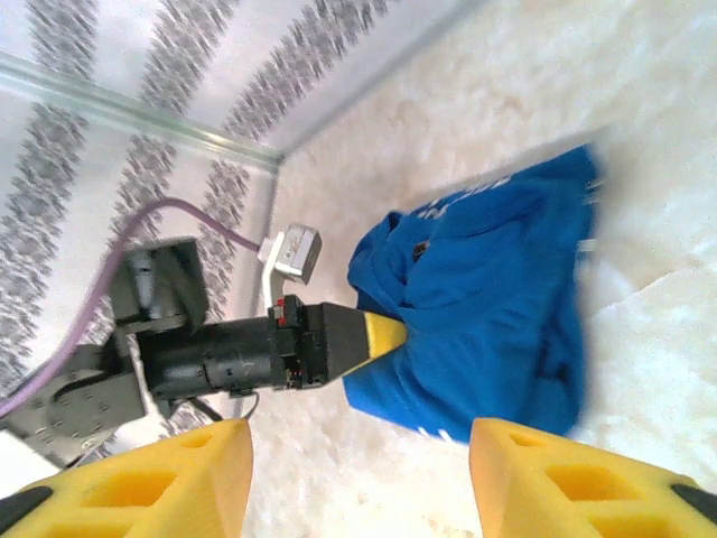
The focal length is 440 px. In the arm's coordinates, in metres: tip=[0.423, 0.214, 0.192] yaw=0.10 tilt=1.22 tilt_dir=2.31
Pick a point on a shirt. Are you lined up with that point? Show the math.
Shirt: at (493, 303)
Where the gripper would land, going straight down: right of the picture
Error right in the picture ≈ -0.081 m
Error up in the picture ≈ 0.082 m
Picture right, in the arm's axes = (cos(yaw), sin(yaw)) = (cos(0.10), sin(0.10)) = (0.995, 0.100)
Picture up, in the arm's axes = (-sin(yaw), cos(yaw)) = (-0.100, 0.995)
Move = error right × picture right + error up × picture up = -0.081 × (0.995, 0.100) + 0.082 × (-0.100, 0.995) = (-0.089, 0.073) m
Goal = tip + move = (0.423, 0.214) + (-0.089, 0.073) = (0.334, 0.287) m
Distance to move = √((-0.089)² + 0.073²) = 0.115 m
Lined up (within 0.02 m)? 0.115 ≥ 0.02, so no
